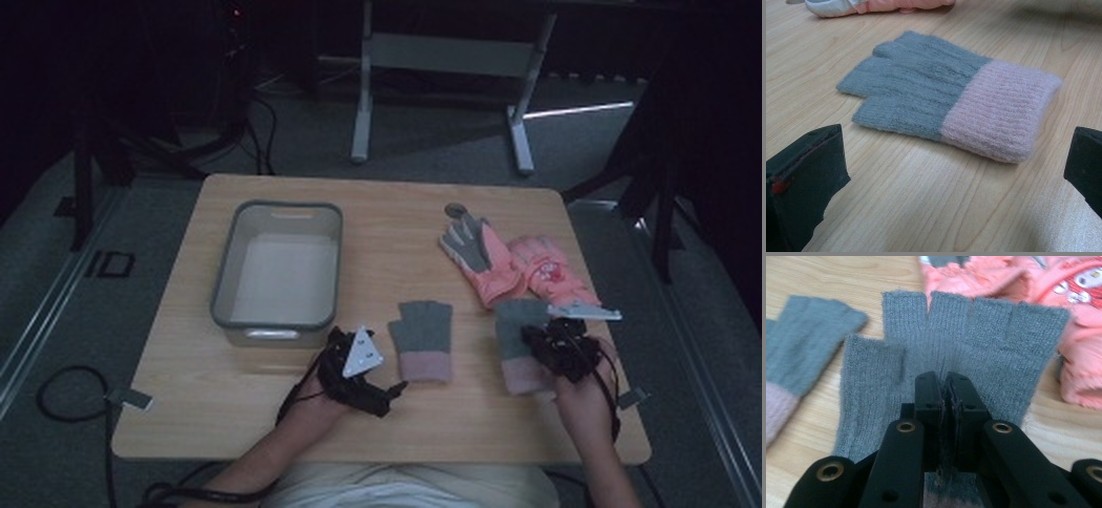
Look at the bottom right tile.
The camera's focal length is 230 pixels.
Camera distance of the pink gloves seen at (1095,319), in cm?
17 cm
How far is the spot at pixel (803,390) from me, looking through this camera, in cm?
18 cm
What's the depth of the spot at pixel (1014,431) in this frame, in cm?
7 cm
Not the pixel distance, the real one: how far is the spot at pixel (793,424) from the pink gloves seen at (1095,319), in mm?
242 mm
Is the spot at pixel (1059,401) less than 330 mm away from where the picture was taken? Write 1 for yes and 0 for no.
1
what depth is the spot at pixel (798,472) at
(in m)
0.16 m
